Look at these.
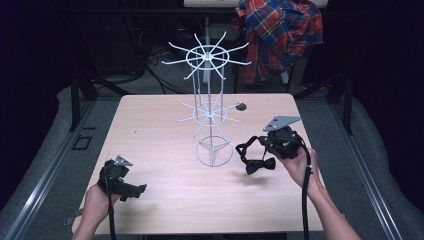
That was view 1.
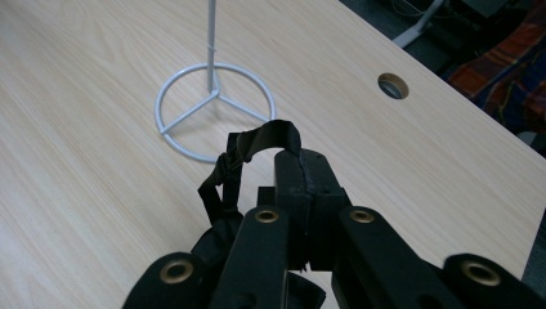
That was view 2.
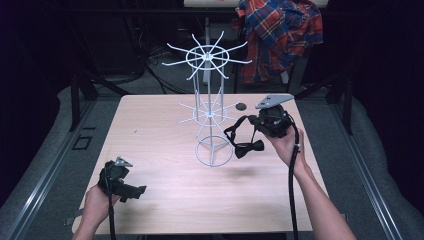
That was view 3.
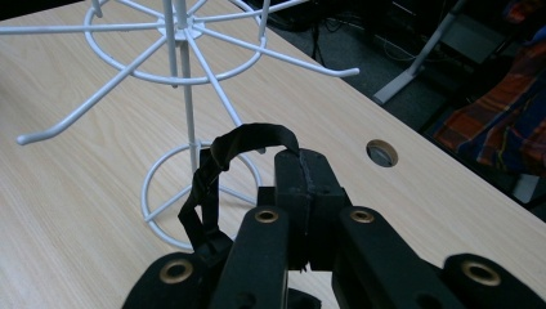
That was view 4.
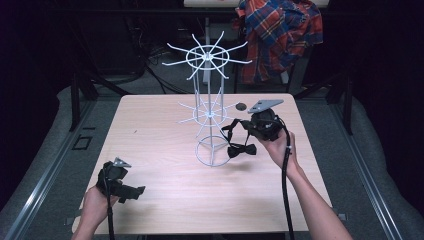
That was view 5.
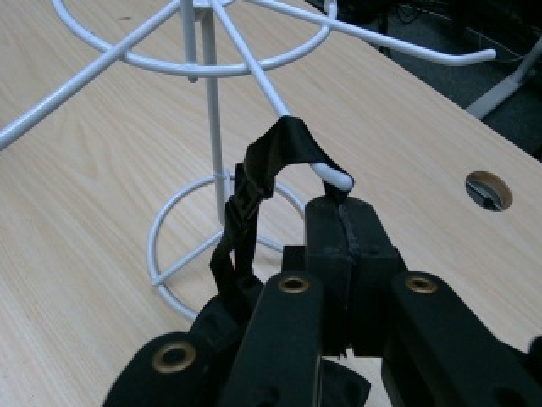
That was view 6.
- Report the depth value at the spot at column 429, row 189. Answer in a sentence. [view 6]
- The spot at column 429, row 189 has a depth from the camera of 34.6 cm.
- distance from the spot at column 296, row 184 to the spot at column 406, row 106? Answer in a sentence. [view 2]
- The 3D distance between the spot at column 296, row 184 and the spot at column 406, row 106 comes to 36.1 cm.
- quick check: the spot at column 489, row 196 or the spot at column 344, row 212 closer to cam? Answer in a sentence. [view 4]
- Between the spot at column 344, row 212 and the spot at column 489, row 196, the nearer to the camera turns out to be the spot at column 344, row 212.
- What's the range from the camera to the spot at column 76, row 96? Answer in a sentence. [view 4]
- The spot at column 76, row 96 is at a depth of 36.9 cm.
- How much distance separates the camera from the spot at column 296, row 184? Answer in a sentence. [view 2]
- The spot at column 296, row 184 has a depth from the camera of 8.7 cm.
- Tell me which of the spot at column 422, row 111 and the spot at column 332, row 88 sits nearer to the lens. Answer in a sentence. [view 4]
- Between the spot at column 422, row 111 and the spot at column 332, row 88, the lens is nearest to the spot at column 332, row 88.
